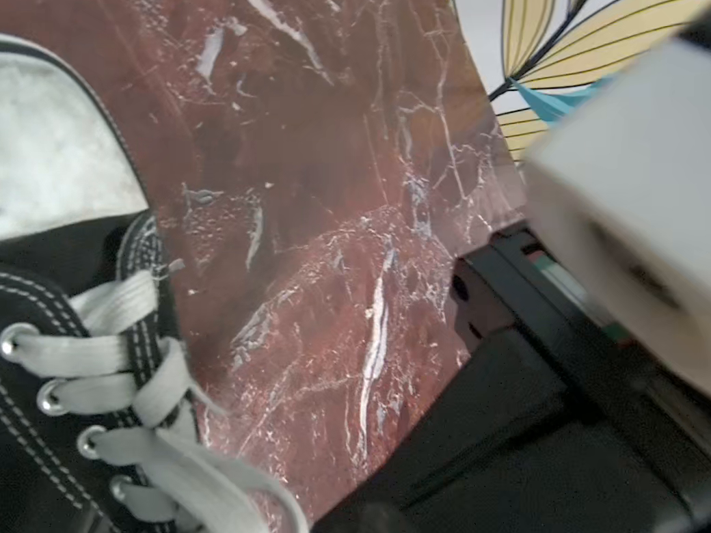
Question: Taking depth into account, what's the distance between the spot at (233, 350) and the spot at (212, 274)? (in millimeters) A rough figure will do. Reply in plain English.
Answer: Around 33 millimeters, point to point.

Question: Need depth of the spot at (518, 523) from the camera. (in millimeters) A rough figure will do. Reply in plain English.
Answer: That's 109 millimeters.

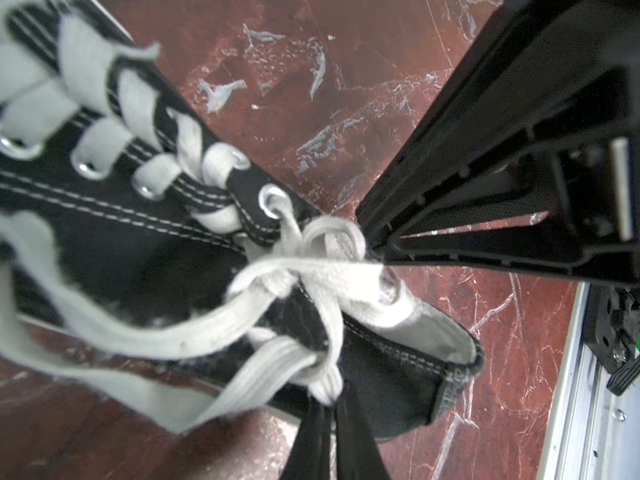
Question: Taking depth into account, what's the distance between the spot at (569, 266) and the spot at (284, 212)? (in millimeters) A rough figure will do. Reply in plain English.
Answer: Around 81 millimeters, point to point.

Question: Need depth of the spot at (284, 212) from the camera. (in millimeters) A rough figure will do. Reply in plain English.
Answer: That's 76 millimeters.

